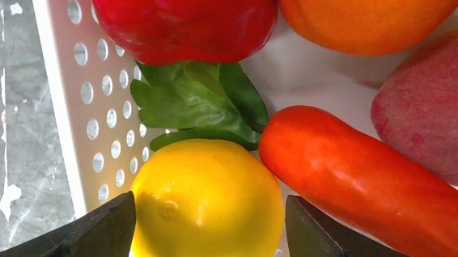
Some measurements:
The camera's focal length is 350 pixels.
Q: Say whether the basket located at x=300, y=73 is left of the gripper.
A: No
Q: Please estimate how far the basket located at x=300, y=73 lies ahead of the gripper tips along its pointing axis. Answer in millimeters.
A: 74mm
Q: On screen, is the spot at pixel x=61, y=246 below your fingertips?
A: Yes
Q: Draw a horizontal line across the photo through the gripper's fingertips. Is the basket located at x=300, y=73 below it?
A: No
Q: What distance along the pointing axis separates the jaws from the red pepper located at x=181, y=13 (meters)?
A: 0.024m
